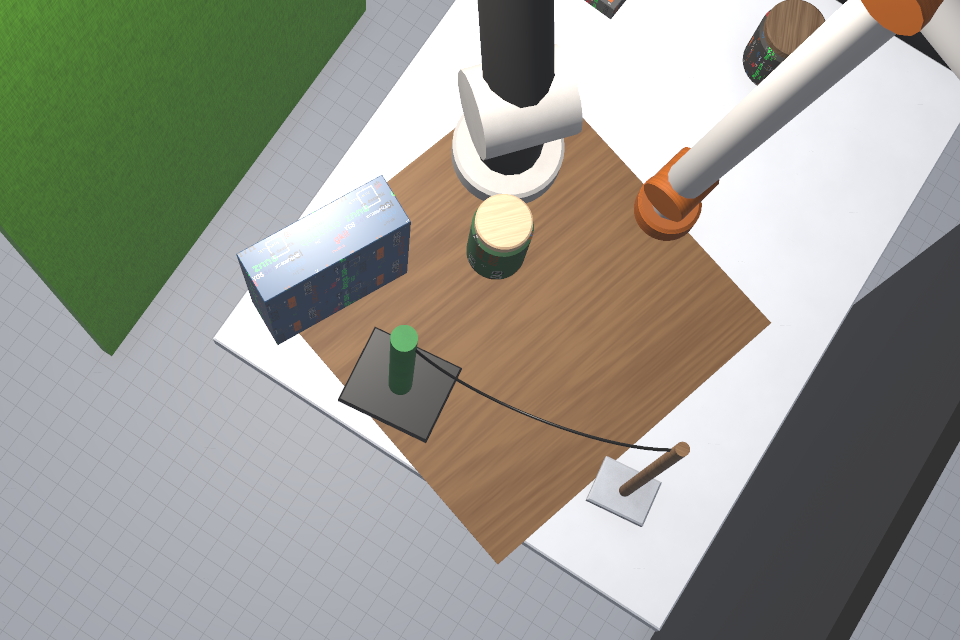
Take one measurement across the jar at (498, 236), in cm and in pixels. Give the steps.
Real size ≈ 6.3 cm
Endpoints: (471, 226), (528, 247)
Apparent size = √((528 - 471)² + (247 - 226)²) = 61 px
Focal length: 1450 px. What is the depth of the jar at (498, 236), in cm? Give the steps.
Distance from the camera = focal length · real size / apparent size = 1450 · 6.3 / 61 = 149.8 cm
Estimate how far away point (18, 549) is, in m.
2.37
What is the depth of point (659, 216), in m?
1.62
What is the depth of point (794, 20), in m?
1.62
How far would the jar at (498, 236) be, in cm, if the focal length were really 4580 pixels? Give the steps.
Distance from the camera = focal length · real size / apparent size = 4580 · 6.3 / 61 = 473.0 cm
